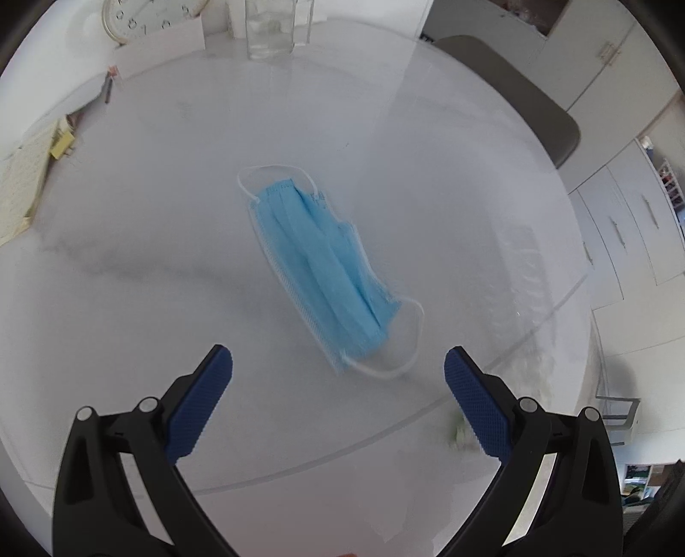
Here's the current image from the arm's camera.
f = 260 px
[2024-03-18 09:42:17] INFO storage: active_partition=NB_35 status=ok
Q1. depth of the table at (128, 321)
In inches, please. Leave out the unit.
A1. 6.7

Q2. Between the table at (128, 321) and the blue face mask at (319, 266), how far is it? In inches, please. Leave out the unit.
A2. 6.8

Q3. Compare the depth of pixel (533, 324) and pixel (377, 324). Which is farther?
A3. pixel (533, 324)

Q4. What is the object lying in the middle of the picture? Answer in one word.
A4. Mask

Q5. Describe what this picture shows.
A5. A blue disposable face mask lies on a shiny white table between two gripper fingers, with a clock, a clear container and some papers near the table's far edge and white cabinets in the background.

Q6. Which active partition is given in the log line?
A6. NB_35

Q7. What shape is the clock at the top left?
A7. The clock is round.

